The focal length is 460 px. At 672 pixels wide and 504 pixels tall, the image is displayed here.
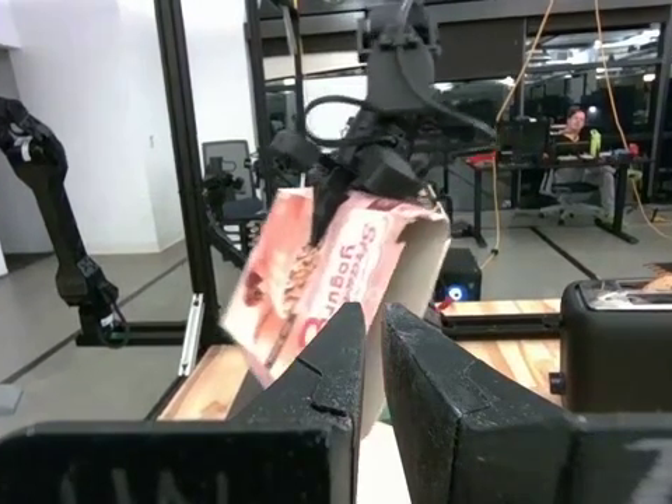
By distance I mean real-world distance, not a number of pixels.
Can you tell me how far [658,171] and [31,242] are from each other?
6.124m

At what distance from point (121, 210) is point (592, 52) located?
15.587 ft

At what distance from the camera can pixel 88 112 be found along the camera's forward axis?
4107mm

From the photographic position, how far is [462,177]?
14.249 feet

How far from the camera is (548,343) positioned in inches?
31.84

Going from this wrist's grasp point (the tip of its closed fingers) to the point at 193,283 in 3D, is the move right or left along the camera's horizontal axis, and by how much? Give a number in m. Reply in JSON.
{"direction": "left", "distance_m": 0.274}

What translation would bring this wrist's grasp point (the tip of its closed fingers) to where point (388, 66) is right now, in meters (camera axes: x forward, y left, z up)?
(0.288, -0.035, 0.180)

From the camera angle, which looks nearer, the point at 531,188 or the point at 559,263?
the point at 559,263

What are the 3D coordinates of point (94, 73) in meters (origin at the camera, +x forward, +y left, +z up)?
(4.030, 2.154, 1.592)

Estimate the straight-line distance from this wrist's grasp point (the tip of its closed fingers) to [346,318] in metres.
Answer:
0.016

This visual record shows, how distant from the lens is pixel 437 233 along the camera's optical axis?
413 mm

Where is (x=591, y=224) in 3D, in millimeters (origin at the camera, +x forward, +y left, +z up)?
(4435, -2498, 267)

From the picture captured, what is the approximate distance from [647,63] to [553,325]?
4709mm

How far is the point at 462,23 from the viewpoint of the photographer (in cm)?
437.9

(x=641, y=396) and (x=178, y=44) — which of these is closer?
(x=641, y=396)

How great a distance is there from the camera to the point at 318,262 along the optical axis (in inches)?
18.45

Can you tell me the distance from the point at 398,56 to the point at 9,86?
4.932 metres

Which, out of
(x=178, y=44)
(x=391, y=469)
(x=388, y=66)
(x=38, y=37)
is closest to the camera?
(x=388, y=66)

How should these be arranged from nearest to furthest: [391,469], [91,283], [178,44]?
[391,469] < [178,44] < [91,283]

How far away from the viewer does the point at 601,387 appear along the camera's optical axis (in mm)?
521

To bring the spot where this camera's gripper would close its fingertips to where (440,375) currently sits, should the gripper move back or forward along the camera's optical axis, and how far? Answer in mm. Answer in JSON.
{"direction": "back", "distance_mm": 38}

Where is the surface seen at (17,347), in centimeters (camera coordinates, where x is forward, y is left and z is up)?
(277.4, 194.8, -58.7)

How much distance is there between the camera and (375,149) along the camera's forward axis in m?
0.445

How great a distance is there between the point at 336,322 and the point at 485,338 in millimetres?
807

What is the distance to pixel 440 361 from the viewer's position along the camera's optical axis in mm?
75

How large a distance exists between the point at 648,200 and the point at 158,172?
480.2 cm

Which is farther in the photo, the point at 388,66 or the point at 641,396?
the point at 641,396
